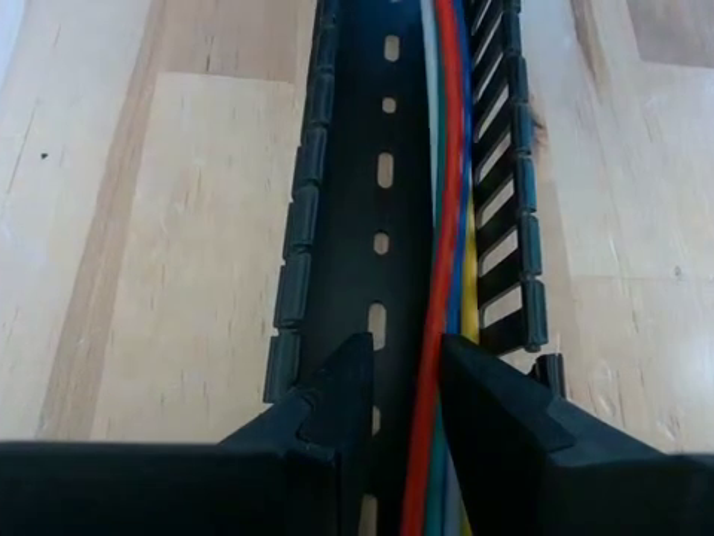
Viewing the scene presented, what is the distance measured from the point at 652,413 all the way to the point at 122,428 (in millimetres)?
143

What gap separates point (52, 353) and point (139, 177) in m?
0.05

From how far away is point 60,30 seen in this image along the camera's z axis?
15.5cm

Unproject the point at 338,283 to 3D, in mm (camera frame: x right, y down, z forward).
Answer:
(-5, 4, 134)

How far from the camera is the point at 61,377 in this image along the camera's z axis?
0.393 ft

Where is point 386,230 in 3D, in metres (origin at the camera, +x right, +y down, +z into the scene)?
(0.008, -0.011, 0.141)

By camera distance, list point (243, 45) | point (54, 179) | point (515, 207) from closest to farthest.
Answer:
1. point (515, 207)
2. point (54, 179)
3. point (243, 45)

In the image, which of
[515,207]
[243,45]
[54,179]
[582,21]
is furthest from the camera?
[582,21]

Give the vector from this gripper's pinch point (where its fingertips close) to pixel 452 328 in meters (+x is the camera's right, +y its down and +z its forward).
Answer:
(0.013, -0.005, 0.012)

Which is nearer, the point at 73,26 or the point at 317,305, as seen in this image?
the point at 317,305

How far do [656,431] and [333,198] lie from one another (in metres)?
0.11

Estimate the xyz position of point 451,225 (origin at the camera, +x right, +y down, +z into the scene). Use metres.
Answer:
(0.026, -0.011, 0.131)

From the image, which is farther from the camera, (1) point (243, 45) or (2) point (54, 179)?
(1) point (243, 45)

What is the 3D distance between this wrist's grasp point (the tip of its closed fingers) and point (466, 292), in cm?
2.9

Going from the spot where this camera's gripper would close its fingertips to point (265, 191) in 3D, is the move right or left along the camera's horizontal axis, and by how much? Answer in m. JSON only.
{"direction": "left", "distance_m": 0.039}

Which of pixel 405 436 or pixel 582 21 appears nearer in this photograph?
pixel 405 436

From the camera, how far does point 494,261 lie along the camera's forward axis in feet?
0.43

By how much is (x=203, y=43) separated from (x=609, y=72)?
146 mm

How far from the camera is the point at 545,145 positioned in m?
0.16

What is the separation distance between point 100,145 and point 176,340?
0.211ft

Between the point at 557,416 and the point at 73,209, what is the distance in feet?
0.44

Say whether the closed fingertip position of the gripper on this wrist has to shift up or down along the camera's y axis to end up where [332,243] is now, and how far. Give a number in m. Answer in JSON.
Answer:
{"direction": "up", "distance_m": 0.027}

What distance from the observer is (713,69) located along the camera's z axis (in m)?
0.18

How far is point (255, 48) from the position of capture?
16.2 centimetres

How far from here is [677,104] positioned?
0.18 m

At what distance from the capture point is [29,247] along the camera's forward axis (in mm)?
130

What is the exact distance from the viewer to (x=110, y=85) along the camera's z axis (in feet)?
0.49
